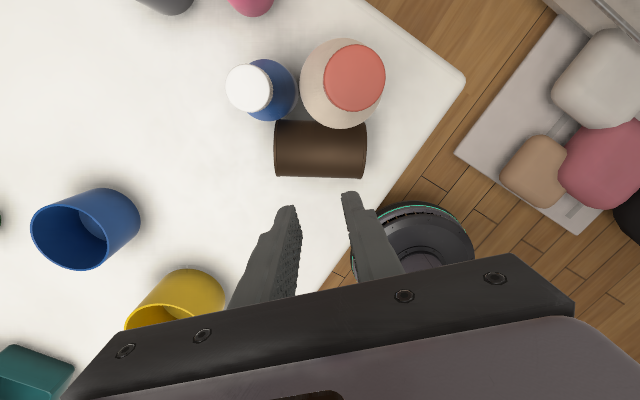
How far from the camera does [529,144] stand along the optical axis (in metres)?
1.00

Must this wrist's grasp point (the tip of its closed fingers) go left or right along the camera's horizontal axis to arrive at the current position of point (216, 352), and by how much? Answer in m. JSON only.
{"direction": "left", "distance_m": 0.024}

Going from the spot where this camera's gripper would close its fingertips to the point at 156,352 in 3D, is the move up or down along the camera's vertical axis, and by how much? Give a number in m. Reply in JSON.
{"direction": "down", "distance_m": 0.027}

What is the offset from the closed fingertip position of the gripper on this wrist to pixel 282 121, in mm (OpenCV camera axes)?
(-42, -97, 124)

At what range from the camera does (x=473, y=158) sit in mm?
1076

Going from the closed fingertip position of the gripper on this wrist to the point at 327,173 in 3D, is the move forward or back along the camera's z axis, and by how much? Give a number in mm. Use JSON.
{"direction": "forward", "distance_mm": 130}

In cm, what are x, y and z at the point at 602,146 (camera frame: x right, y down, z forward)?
(93.5, -17.7, 92.2)

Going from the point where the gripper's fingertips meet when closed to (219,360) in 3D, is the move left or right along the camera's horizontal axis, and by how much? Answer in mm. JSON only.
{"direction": "left", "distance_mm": 23}

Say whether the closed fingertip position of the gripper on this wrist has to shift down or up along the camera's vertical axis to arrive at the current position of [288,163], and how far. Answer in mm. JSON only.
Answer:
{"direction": "up", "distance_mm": 50}

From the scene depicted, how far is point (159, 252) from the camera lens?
1.353ft

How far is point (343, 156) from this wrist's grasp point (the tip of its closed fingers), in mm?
130

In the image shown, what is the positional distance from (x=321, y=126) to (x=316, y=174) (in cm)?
5.3

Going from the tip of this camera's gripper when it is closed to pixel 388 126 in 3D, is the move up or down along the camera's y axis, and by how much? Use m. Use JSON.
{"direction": "up", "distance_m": 0.103}

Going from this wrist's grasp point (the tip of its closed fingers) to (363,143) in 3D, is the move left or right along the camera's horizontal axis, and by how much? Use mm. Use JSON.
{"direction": "right", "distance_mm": 46}

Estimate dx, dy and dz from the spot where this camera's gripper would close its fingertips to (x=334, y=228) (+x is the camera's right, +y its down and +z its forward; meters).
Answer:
(0.020, 0.031, 0.217)

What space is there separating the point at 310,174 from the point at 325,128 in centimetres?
5.4

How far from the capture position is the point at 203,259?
417mm

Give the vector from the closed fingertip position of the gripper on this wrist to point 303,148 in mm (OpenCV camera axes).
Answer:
(-18, -65, 112)

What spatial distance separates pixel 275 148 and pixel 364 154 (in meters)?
0.10

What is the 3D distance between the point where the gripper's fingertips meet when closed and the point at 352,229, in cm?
5.9
